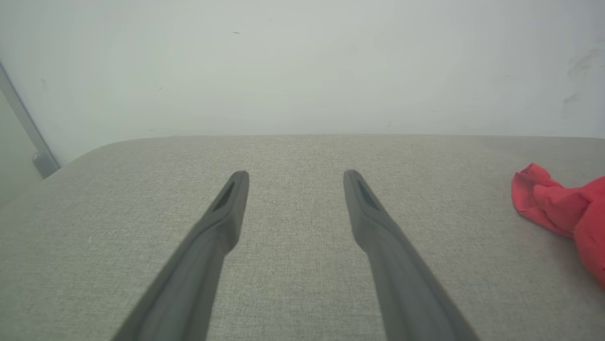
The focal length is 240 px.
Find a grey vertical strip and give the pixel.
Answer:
(34,134)

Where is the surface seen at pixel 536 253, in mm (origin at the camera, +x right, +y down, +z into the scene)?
(215, 77, 211)

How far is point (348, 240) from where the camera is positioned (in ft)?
0.75

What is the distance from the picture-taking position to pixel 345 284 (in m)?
0.20

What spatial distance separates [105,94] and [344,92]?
0.60 m

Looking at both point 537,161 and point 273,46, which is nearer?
point 537,161

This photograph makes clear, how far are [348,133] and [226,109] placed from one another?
1.065 feet

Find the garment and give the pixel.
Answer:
(571, 213)

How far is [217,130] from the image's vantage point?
25.32 inches

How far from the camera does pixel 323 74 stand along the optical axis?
0.56 meters

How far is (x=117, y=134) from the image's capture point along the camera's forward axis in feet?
2.15

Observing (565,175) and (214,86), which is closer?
(565,175)

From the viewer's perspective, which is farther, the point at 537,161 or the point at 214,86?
the point at 214,86

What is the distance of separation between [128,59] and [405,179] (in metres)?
0.65

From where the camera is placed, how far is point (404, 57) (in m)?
0.54

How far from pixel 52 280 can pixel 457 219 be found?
38.6cm

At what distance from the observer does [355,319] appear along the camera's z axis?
176mm

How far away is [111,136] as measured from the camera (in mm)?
658

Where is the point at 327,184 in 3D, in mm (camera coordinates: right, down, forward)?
(30, 17, 300)
